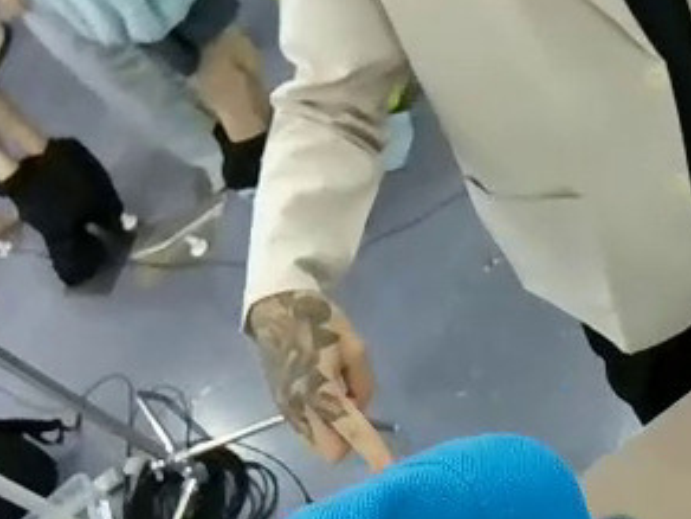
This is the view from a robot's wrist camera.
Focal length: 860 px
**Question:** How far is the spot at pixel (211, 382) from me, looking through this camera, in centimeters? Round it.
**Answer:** 241 centimeters

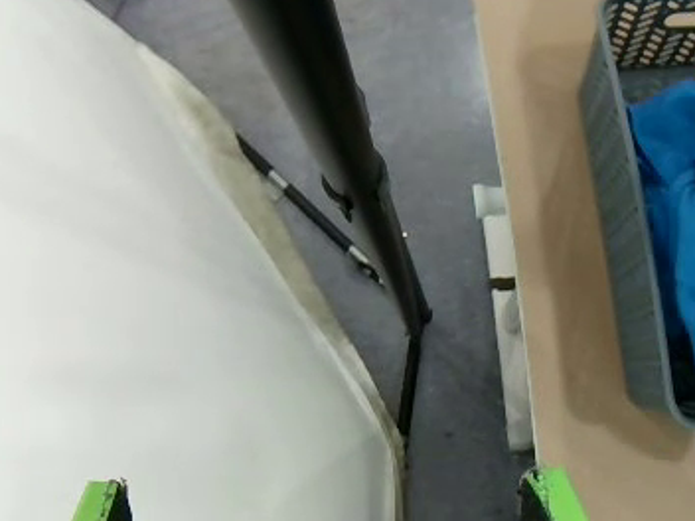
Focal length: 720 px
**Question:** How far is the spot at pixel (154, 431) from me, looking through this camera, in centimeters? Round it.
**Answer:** 50 centimeters

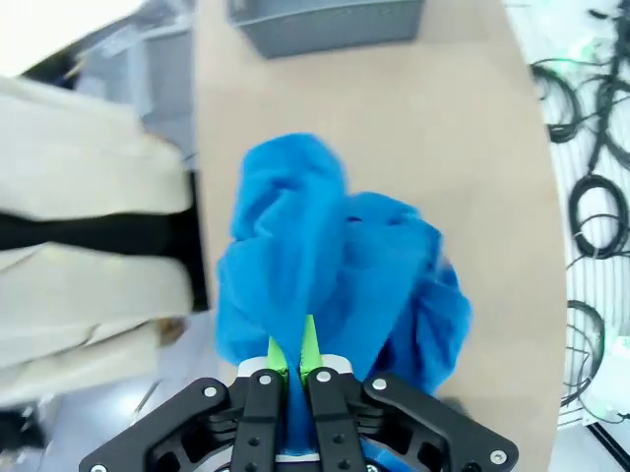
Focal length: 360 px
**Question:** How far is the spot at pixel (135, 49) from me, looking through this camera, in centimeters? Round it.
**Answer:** 151 centimeters

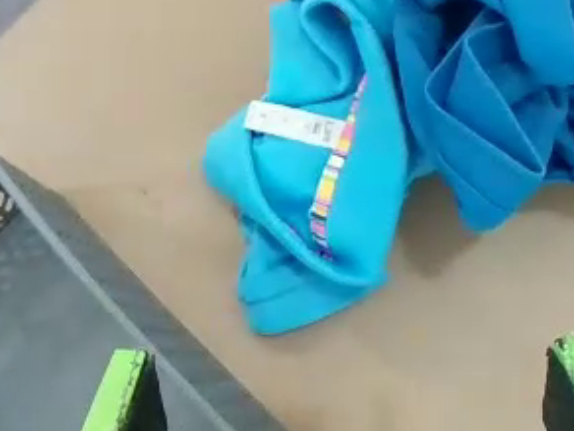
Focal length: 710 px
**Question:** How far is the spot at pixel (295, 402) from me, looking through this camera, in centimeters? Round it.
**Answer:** 42 centimeters

